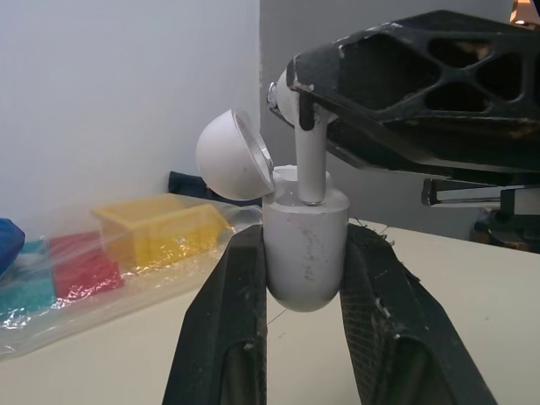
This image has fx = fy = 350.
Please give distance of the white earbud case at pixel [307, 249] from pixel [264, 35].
0.934 meters
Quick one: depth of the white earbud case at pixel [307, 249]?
0.077 meters
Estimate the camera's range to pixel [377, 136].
0.063 meters
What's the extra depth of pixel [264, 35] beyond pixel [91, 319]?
0.533 meters
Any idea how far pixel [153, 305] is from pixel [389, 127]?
0.407 meters
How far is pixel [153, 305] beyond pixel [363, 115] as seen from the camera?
0.349 meters
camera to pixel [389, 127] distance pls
0.060 meters
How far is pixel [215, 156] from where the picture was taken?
0.075 meters
